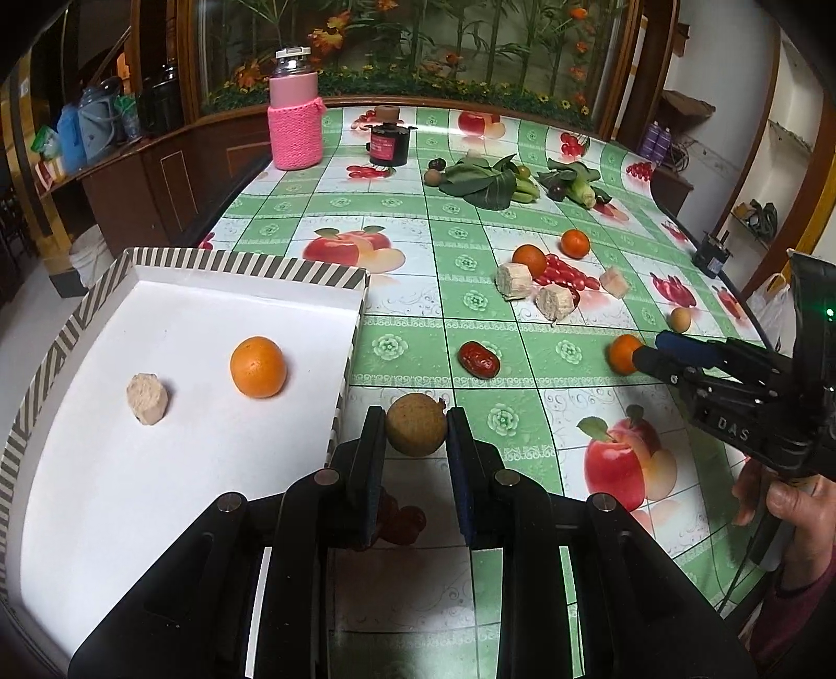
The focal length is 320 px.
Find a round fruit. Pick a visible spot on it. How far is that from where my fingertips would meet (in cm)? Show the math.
Where the fingertips would meet: pixel (413, 425), depth ≈ 13.1 cm
Round fruit: pixel (416, 424), depth ≈ 10.8 cm
Ahead = object depth - fingertip depth = 10.8 - 13.1 = -2.3 cm
Right of the fingertips ≈ 0.1 cm
Down from the fingertips ≈ -0.6 cm
Straight-line distance = √(ahead² + right² + down²) = √((-2.3)² + 0.1² + (-0.6)²) = 2.4 cm
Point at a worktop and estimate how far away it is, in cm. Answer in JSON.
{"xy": [460, 334], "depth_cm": 22.7}
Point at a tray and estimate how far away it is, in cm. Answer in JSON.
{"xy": [251, 266], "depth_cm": 20.6}
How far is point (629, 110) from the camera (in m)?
1.048
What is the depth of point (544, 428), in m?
0.183
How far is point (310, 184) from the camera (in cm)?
36.6
